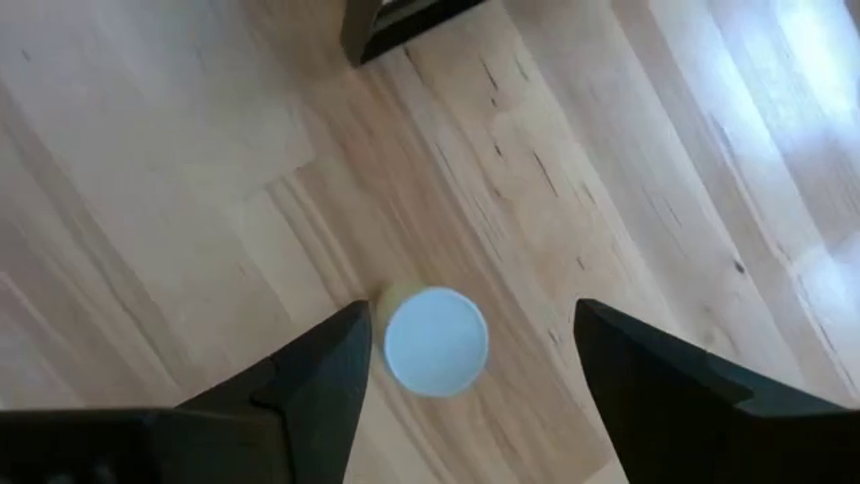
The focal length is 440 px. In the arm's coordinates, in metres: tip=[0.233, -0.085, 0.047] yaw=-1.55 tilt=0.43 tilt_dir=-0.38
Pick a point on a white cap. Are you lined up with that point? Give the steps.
White cap: pixel (437, 338)
Where the gripper would land: (480, 317)
Gap right in the picture ~ -0.011 m
Gap up in the picture ~ -0.004 m
Picture right, in the arm's axes = (cos(yaw), sin(yaw)) = (cos(-1.55), sin(-1.55)) = (0.021, -1.000)
Picture up, in the arm's axes = (-sin(yaw), cos(yaw)) = (1.000, 0.021)
Move = gap right * picture right + gap up * picture up = -0.011 * (0.021, -1.000) + (-0.004) * (1.000, 0.021) = (-0.004, 0.011) m
New position = tip + move = (0.233, -0.085) + (-0.004, 0.011) = (0.229, -0.074) m
Length of the move = sqrt((-0.004)**2 + 0.011**2) = 0.012 m
Lined up (within 0.02 m)? 0.012 < 0.02, so yes
